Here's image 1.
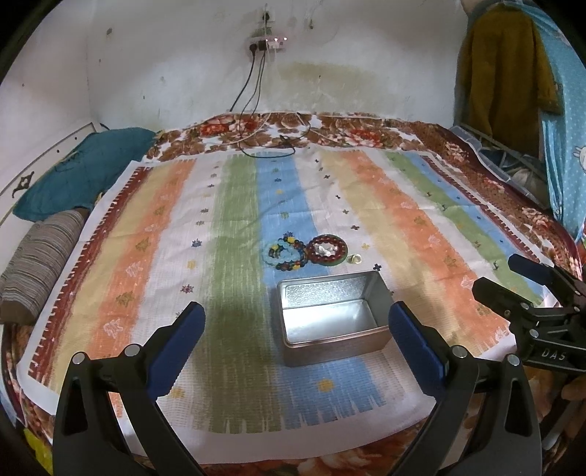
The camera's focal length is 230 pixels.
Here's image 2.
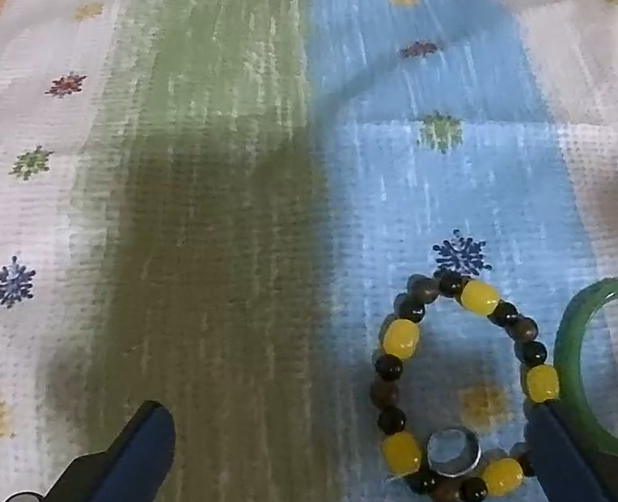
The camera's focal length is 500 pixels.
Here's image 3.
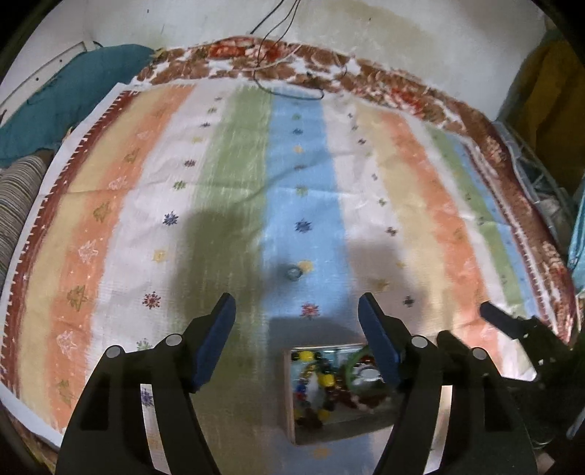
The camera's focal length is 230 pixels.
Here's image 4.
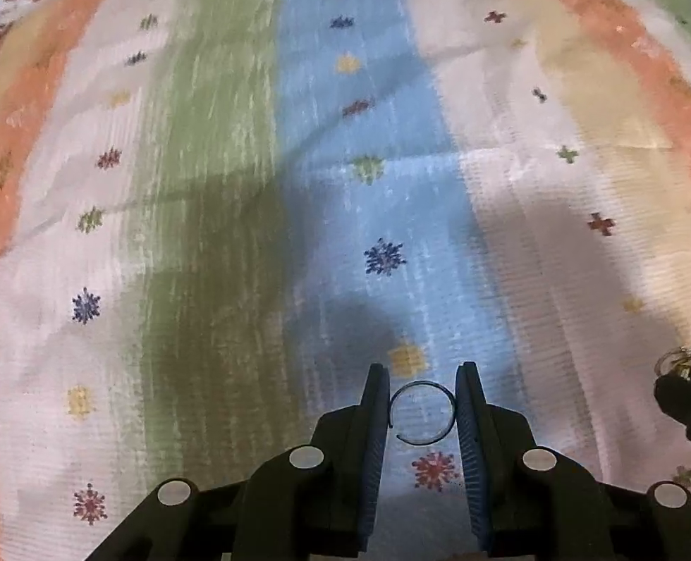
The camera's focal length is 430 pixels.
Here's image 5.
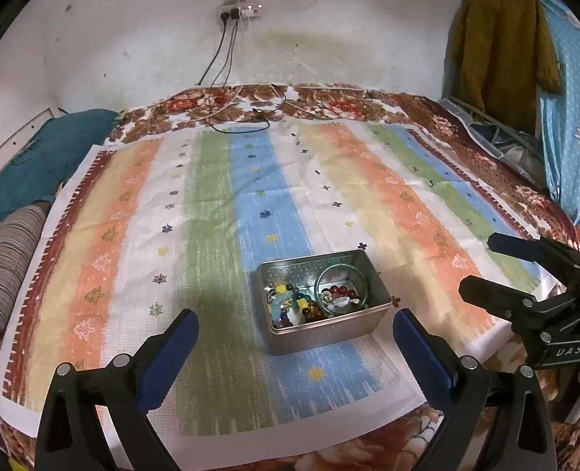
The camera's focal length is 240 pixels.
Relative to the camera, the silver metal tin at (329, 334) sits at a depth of 0.249 m.
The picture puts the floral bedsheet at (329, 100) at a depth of 0.903 m.
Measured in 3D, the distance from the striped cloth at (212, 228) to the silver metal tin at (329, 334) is 0.267 m.
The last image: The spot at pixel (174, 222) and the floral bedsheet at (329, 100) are 0.833 m apart.
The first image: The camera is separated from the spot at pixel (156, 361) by 0.062 m.
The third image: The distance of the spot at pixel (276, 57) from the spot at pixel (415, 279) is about 0.799 m.
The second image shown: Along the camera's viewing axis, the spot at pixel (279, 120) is 0.217 m out.
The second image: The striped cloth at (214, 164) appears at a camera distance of 0.208 m.
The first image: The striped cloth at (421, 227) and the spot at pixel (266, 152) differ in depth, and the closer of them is the striped cloth at (421, 227).
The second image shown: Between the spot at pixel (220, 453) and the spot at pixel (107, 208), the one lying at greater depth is the spot at pixel (107, 208).
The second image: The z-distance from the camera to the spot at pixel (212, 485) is 0.149 m.
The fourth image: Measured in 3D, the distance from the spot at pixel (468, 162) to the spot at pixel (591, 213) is 0.088 m.
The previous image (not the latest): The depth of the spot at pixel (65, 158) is 0.280 m.
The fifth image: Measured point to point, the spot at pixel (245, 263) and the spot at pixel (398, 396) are 0.278 m apart.
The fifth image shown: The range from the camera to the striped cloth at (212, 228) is 0.406 m.
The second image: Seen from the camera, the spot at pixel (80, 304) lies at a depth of 0.179 m.
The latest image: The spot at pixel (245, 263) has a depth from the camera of 0.359 m.
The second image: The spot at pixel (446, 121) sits 0.212 m from the camera.
